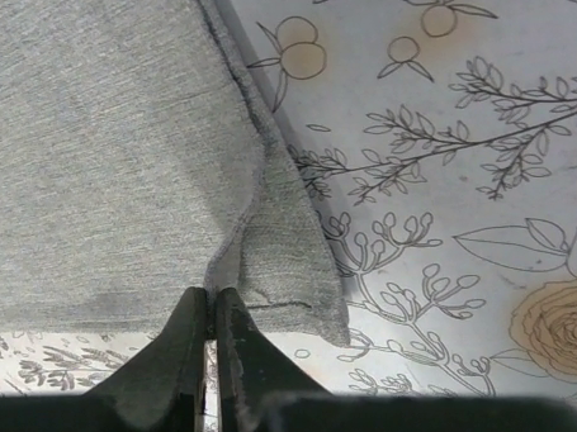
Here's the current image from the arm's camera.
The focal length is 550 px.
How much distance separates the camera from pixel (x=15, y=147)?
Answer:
17.6 cm.
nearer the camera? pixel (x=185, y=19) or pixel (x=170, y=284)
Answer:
Pixel (x=185, y=19).
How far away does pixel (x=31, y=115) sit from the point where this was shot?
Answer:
16.5 cm.
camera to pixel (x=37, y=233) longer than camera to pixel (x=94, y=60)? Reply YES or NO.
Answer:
YES.
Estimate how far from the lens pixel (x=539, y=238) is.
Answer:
14.1 cm.
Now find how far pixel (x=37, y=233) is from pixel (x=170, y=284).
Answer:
5.7 cm.
